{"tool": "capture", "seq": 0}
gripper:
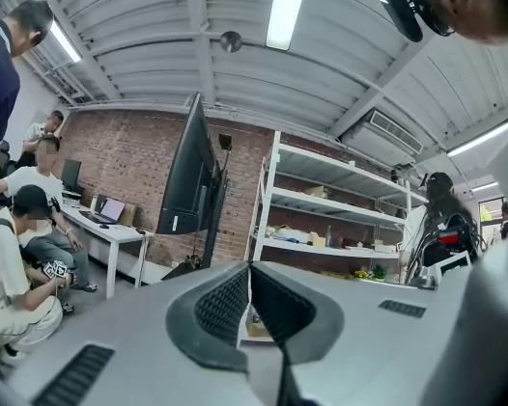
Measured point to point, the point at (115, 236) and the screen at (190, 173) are 1.01 m apart.
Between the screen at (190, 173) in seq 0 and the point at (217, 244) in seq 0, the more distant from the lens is the point at (217, 244) in seq 0.
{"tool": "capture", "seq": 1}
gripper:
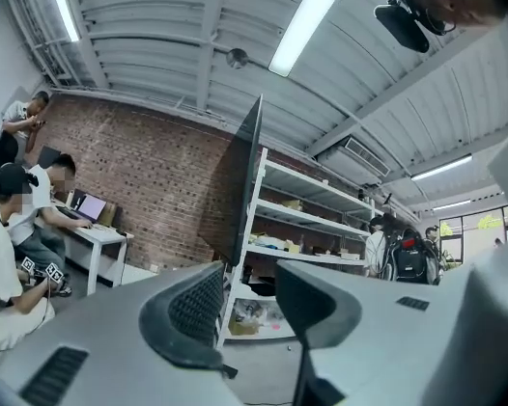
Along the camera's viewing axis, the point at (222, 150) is 1.98 m out.
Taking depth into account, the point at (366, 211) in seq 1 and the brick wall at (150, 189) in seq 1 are 3.27 m apart.
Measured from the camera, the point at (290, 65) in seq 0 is 1.25 m away.
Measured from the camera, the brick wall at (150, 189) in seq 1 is 1.58 m away.
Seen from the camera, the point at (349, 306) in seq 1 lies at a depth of 0.06 m.
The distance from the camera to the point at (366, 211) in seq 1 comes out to 2.16 m.
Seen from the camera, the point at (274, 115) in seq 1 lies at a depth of 1.99 m.
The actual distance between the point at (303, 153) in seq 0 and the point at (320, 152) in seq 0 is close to 1.00 m.
